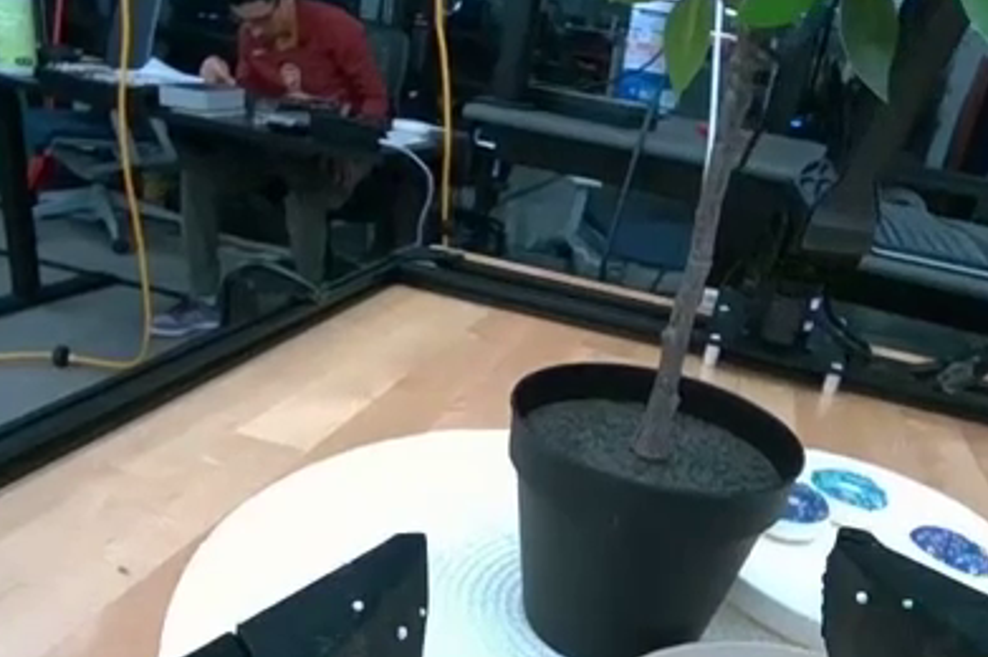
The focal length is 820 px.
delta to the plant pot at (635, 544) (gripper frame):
0.7 inches to the right, 3.4 inches down, 6.7 inches forward
